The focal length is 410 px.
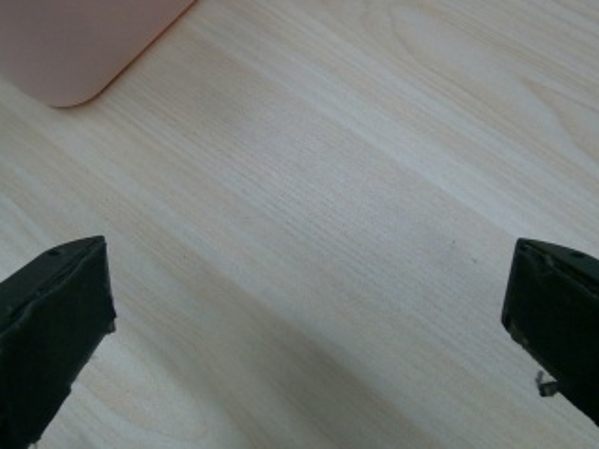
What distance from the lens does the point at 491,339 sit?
5.96 inches

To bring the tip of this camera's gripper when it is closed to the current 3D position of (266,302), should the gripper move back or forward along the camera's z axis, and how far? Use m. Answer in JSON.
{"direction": "forward", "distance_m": 0.038}

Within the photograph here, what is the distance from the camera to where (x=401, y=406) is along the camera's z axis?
142 mm

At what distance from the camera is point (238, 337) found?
0.146 meters

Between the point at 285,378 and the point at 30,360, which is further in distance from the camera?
the point at 285,378

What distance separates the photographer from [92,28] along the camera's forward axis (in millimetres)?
157

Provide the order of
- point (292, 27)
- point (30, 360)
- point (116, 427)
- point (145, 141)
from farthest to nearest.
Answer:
point (292, 27), point (145, 141), point (116, 427), point (30, 360)

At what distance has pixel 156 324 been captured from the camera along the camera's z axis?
5.71 inches

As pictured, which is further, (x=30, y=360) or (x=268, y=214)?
(x=268, y=214)

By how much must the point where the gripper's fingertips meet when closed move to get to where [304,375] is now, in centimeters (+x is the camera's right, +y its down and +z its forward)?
(0.1, 4.5, 3.0)

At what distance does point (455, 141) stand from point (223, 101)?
0.101m

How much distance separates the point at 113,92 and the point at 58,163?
40 millimetres

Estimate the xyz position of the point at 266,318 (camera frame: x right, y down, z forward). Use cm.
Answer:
(-1.2, 3.5, 14.8)

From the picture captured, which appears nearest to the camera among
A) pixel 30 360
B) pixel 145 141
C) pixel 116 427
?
pixel 30 360

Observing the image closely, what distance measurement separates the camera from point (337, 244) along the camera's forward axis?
15.9cm

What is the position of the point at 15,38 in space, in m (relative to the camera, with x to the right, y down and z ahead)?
(-0.110, -0.072, 0.148)

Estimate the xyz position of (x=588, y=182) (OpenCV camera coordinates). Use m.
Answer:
(0.118, -0.017, 0.174)

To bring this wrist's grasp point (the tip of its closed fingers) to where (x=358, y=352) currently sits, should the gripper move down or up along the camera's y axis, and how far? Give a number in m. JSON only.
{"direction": "down", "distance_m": 0.037}

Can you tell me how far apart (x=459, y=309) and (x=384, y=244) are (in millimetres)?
36

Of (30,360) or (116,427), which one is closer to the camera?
(30,360)

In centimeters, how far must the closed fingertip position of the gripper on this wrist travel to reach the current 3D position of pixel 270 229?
4.8

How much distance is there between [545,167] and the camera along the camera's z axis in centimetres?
17.5

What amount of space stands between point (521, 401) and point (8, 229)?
0.659 feet

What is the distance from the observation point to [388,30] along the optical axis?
0.633 ft

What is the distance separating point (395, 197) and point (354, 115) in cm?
4.1

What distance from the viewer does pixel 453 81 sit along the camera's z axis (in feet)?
0.610
